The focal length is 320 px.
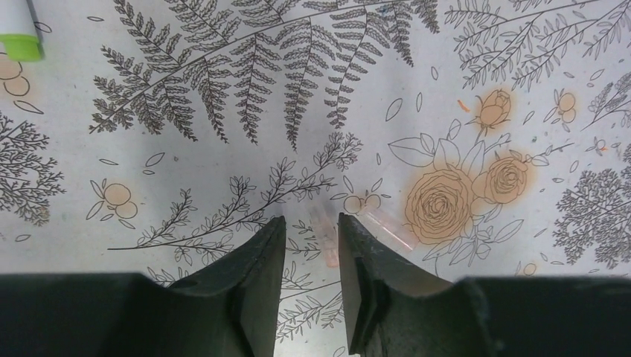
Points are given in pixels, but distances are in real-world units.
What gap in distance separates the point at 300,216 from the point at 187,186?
0.053 m

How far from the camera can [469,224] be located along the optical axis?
17.5 centimetres

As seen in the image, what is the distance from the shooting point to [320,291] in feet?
0.540

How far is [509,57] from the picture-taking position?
0.519 ft

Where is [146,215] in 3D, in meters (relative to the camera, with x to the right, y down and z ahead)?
(-0.074, 0.015, 0.139)

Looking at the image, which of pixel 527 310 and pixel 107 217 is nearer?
pixel 527 310

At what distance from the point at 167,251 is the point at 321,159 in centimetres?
8.2

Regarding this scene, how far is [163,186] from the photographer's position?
138 mm

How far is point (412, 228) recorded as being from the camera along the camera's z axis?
0.550ft

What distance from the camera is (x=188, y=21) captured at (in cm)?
12.7

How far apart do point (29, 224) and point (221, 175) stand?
0.080 m

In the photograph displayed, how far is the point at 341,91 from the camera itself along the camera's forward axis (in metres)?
0.145

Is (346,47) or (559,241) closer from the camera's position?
(346,47)

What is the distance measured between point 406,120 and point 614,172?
0.457ft

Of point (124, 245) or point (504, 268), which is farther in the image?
point (504, 268)

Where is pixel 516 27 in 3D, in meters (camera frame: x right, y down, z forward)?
(0.098, -0.076, 0.155)

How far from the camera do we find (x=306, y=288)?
163mm
